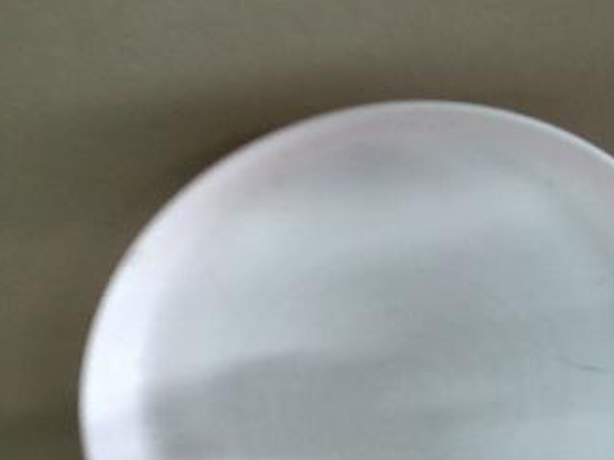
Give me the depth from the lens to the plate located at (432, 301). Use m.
0.208 m
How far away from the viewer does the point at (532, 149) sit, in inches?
7.4 in
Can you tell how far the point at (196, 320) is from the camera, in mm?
208 mm
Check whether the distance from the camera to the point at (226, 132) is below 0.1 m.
no
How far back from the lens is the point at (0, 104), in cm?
19.9 cm
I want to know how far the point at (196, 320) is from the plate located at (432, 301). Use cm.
6.8 cm
